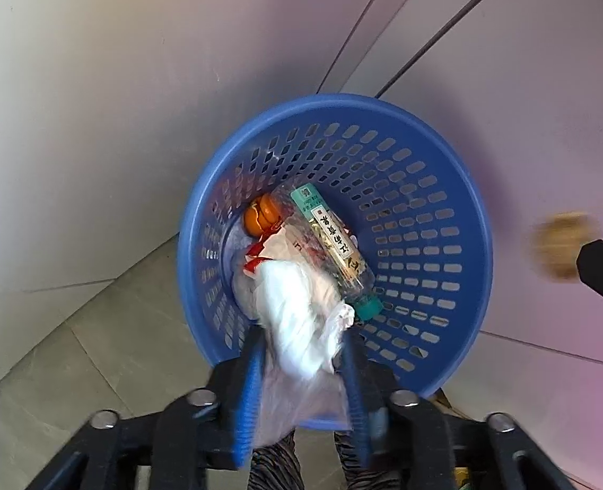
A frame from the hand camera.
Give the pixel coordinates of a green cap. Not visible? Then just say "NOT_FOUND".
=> (368, 308)
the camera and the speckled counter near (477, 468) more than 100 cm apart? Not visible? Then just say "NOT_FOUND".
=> NOT_FOUND
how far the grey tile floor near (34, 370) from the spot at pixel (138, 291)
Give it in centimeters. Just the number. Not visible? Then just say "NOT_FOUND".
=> 40.2
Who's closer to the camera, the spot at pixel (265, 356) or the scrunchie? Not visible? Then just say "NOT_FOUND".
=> NOT_FOUND
